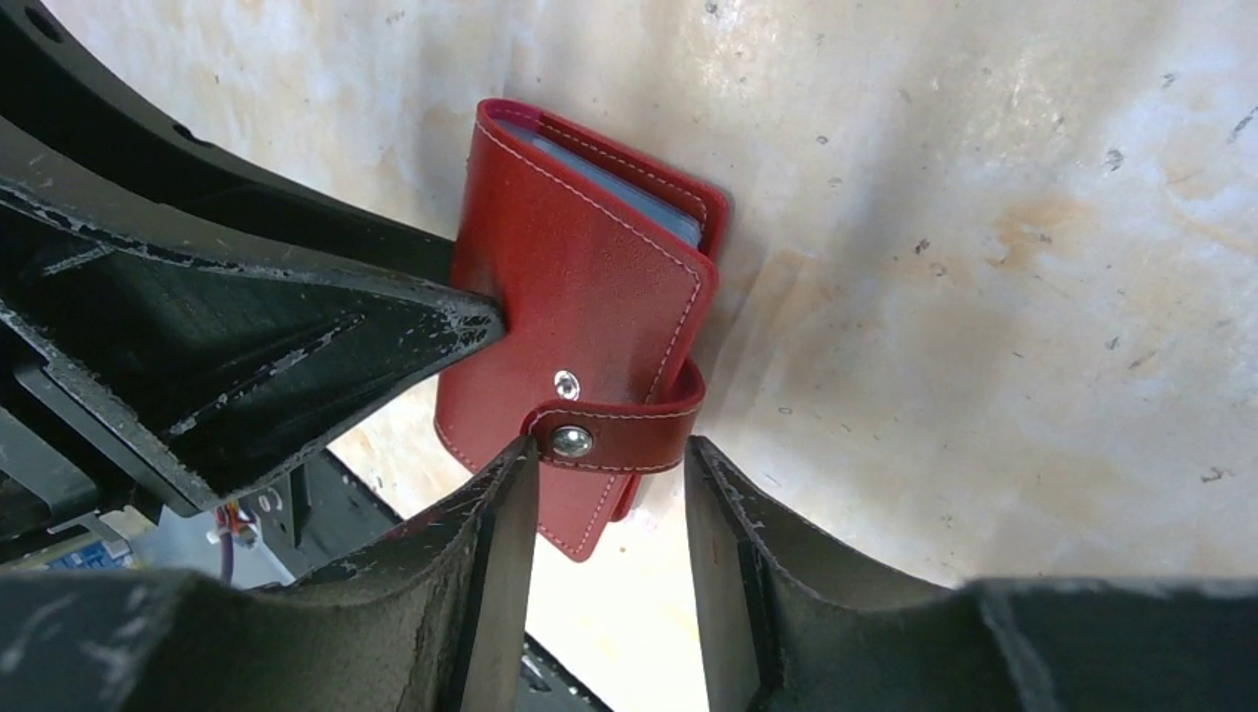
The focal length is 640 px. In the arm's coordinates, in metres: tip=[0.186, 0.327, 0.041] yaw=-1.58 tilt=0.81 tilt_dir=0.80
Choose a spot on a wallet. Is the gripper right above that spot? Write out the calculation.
Wallet: pixel (591, 226)
Where the gripper would land: (612, 448)
Offset right in the image ≈ -0.012 m
Offset up in the image ≈ 0.049 m
Image right, in the arm's axes = (cos(yaw), sin(yaw)) = (cos(-1.58), sin(-1.58)) = (-0.009, -1.000)
Image up, in the arm's axes = (-sin(yaw), cos(yaw)) = (1.000, -0.009)
Move = offset right × image right + offset up × image up = -0.012 × (-0.009, -1.000) + 0.049 × (1.000, -0.009) = (0.049, 0.012) m
New position = tip + move = (0.186, 0.327) + (0.049, 0.012) = (0.235, 0.339) m
Length of the move = √(0.049² + 0.012²) = 0.050 m
Lined up (within 0.02 m)? 0.050 ≥ 0.02, so no
